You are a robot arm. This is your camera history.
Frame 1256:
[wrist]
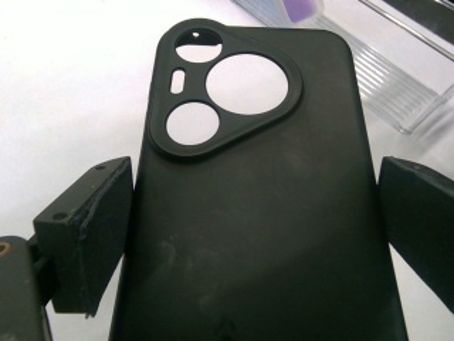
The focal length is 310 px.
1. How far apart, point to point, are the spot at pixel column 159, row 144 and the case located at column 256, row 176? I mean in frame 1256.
about 32 millimetres
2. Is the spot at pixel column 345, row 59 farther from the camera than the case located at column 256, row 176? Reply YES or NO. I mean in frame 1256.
YES
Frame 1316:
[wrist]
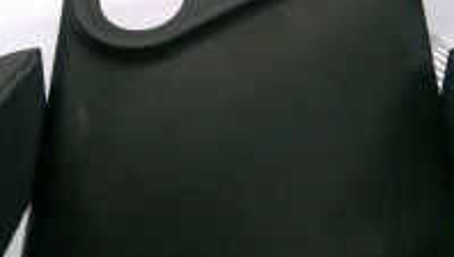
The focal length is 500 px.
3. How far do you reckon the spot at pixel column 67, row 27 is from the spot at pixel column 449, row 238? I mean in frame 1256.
about 305 millimetres
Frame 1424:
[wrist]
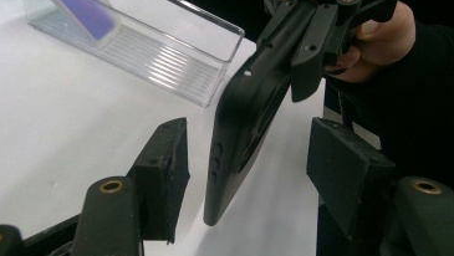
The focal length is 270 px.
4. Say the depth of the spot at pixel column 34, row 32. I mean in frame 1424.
about 324 millimetres
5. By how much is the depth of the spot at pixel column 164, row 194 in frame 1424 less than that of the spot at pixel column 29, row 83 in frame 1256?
143 millimetres
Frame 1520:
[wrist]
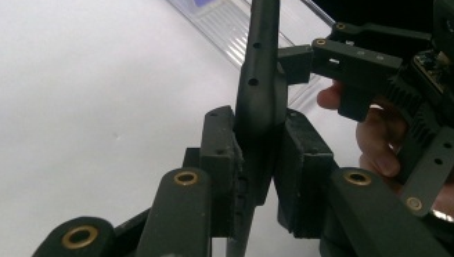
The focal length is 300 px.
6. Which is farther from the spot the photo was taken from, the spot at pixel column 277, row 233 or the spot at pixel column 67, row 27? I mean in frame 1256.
the spot at pixel column 67, row 27
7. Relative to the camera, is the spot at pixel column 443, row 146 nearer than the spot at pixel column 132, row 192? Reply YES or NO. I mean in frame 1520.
YES
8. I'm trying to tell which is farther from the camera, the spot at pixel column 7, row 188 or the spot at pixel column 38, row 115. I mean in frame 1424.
the spot at pixel column 38, row 115
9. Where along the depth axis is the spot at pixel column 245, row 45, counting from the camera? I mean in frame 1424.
about 491 millimetres
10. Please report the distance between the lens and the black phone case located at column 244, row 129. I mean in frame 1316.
about 94 millimetres
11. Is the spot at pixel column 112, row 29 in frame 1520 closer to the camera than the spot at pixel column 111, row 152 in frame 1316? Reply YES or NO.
NO
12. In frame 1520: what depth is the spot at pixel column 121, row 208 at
about 227 millimetres
